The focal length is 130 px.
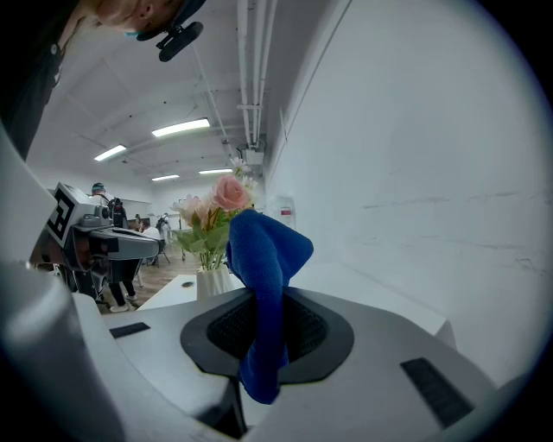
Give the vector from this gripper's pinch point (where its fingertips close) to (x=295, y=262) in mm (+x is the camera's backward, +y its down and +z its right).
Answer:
(-2, -17, 25)

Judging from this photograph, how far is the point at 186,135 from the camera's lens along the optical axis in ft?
9.25

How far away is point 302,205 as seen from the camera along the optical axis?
1356 millimetres

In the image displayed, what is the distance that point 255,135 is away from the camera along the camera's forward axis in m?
2.73

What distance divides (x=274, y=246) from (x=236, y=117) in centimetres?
373.1

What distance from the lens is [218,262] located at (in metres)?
0.18

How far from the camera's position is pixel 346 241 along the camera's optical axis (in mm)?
665

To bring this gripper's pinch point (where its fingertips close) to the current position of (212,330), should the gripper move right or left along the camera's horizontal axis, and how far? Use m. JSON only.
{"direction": "left", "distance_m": 0.024}

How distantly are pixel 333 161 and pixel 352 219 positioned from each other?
396mm

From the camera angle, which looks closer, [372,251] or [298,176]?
[372,251]

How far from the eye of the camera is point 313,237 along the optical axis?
112.7 cm

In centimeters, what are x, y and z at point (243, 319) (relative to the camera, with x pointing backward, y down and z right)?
(-7.3, 6.5, -2.1)

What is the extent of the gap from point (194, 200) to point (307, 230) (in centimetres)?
118.9

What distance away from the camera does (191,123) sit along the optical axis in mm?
1923

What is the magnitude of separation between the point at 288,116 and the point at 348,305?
216.0 centimetres

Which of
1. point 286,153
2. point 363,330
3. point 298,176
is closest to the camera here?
point 363,330

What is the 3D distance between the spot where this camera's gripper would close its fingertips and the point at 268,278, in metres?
0.02

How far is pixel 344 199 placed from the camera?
67.3 centimetres

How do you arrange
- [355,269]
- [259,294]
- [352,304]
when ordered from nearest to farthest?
1. [352,304]
2. [259,294]
3. [355,269]

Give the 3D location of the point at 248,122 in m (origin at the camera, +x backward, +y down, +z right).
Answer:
(-2.180, -1.938, -0.514)

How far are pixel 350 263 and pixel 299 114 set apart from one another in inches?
59.93

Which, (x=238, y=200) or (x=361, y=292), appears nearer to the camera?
(x=238, y=200)

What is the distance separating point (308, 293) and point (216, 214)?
0.15 metres

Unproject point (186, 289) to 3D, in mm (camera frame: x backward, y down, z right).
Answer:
(-465, 300, -384)

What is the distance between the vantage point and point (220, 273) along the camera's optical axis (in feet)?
0.59

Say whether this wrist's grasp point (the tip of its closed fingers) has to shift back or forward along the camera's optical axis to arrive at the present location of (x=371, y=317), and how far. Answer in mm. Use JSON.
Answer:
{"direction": "back", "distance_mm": 57}

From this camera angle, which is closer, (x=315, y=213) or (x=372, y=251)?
(x=372, y=251)
